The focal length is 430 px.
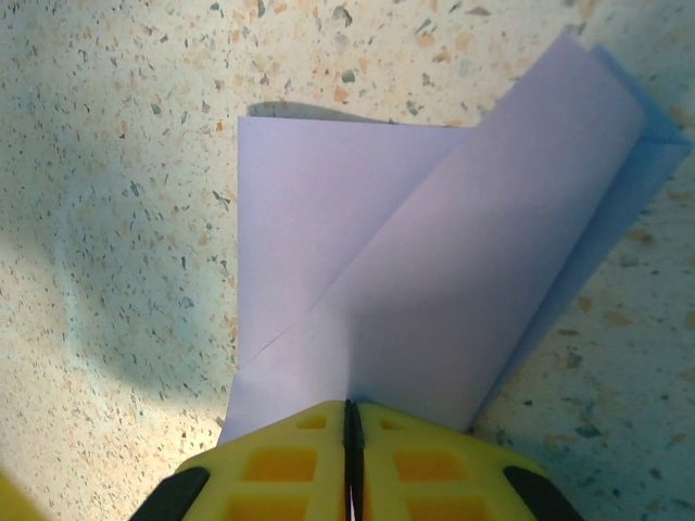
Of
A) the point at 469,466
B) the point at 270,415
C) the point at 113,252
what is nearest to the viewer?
the point at 469,466

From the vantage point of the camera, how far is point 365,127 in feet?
0.256

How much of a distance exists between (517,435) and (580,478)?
0.036 feet

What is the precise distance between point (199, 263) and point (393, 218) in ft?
0.207

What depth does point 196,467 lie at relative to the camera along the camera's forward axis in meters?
0.063

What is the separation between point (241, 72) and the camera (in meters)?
0.094

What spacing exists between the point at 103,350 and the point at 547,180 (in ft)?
0.542

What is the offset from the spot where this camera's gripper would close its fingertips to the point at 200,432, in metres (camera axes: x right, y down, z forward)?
(-0.048, 0.018, 0.040)

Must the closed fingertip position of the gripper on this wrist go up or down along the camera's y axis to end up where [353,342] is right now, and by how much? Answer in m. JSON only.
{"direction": "up", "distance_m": 0.019}

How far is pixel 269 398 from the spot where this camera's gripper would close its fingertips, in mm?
27

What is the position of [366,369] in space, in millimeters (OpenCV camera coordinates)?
(4, 22, 87)

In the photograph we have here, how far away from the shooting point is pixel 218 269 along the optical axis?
0.112 metres

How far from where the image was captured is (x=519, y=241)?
6.5 centimetres

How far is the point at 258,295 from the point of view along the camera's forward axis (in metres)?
0.103

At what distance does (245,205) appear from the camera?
0.100 m

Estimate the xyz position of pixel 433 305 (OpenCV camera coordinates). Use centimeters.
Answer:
(1.5, 0.7, 7.6)

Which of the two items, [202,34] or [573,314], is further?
[202,34]

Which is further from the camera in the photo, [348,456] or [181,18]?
[181,18]

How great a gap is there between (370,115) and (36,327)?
20.5 centimetres

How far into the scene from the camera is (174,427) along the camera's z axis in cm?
14.1

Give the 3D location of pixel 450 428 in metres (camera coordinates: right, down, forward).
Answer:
(0.019, 0.031, 0.079)

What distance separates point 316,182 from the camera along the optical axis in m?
0.086

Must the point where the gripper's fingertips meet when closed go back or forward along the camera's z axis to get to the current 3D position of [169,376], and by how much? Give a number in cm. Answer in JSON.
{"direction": "forward", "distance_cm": 4.4}

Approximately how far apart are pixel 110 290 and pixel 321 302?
3.88 inches

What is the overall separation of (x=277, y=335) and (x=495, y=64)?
0.072m

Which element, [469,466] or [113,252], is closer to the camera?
[469,466]

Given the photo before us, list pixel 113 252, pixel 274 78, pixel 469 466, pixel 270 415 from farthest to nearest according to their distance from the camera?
pixel 113 252 → pixel 270 415 → pixel 274 78 → pixel 469 466
